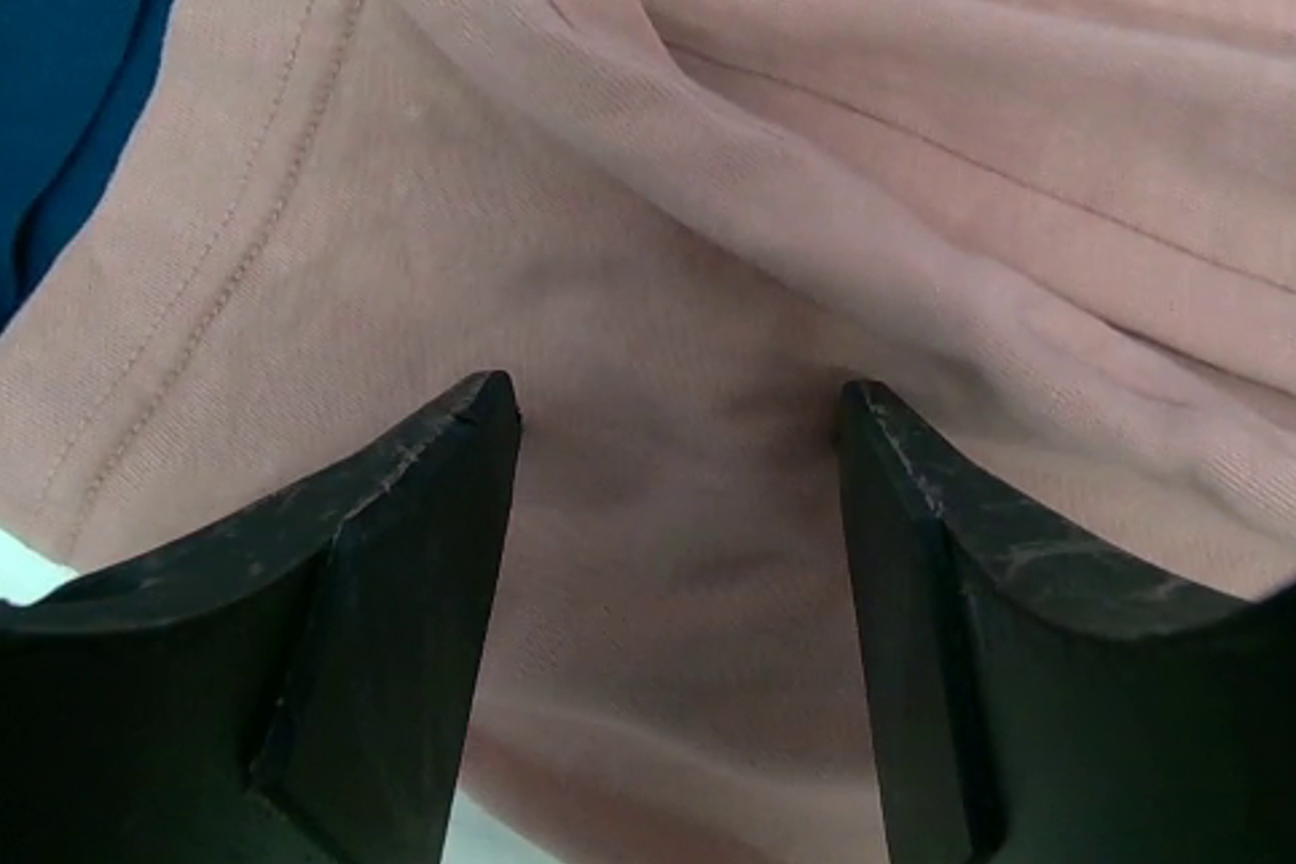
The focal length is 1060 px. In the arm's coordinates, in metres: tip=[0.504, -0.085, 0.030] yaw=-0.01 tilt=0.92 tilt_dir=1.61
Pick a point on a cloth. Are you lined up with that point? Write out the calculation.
Cloth: pixel (1042, 30)
Spot straight below the gripper: (678, 397)
Gap right in the image ≈ 0.052 m
Gap up in the image ≈ 0.054 m
Image right, in the arm's axes = (cos(yaw), sin(yaw)) = (cos(-0.01), sin(-0.01)) = (1.000, -0.010)
Image up, in the arm's axes = (-sin(yaw), cos(yaw)) = (0.010, 1.000)
Move = gap right × image right + gap up × image up = 0.052 × (1.000, -0.010) + 0.054 × (0.010, 1.000) = (0.053, 0.053) m
Target = tip + move = (0.504, -0.085) + (0.053, 0.053) = (0.557, -0.032) m
Distance to move = √(0.053² + 0.053²) = 0.075 m
Lined up (within 0.02 m)? 0.075 ≥ 0.02, so no
